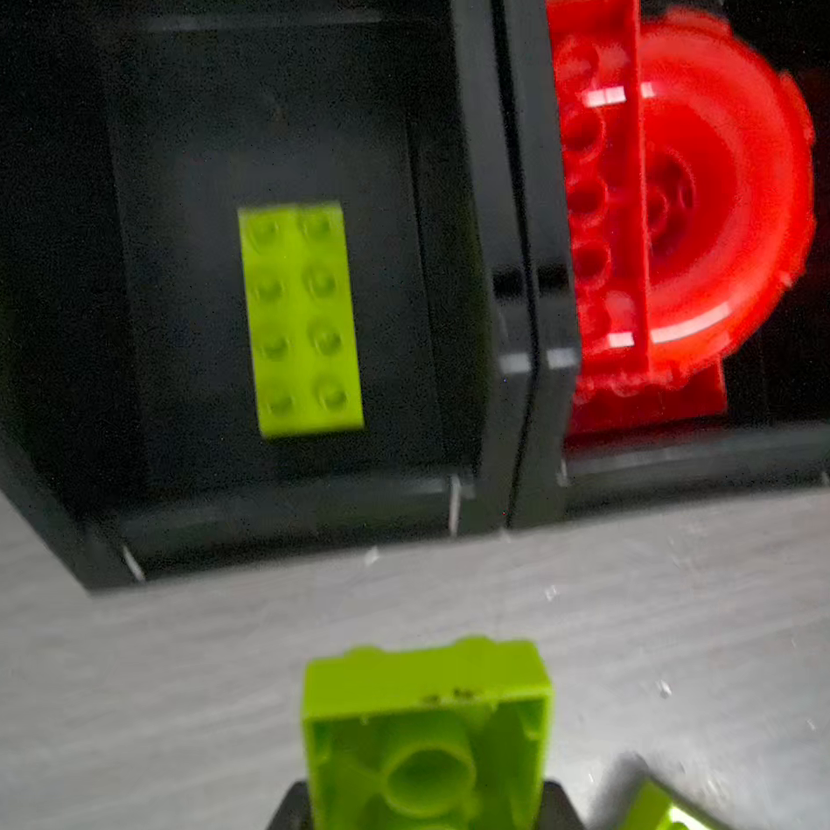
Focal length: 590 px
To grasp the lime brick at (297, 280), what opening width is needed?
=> Around 3.1 cm.
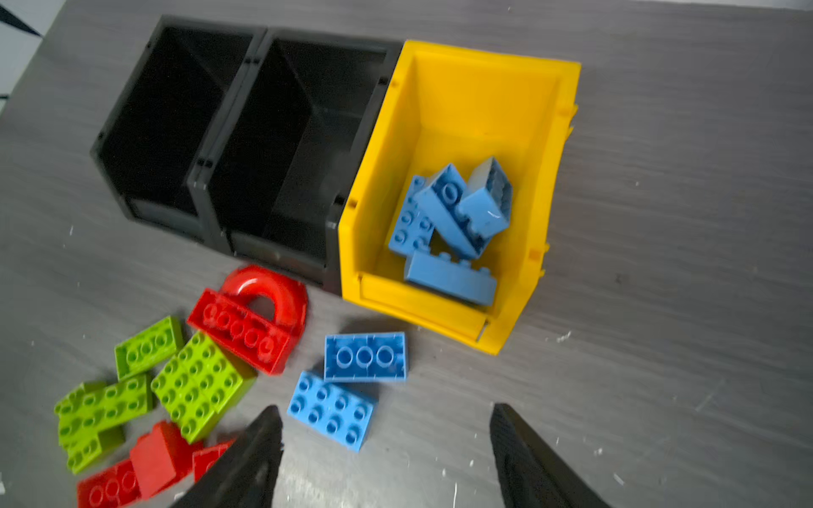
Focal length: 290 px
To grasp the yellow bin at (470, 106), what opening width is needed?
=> Around 11.9 cm.
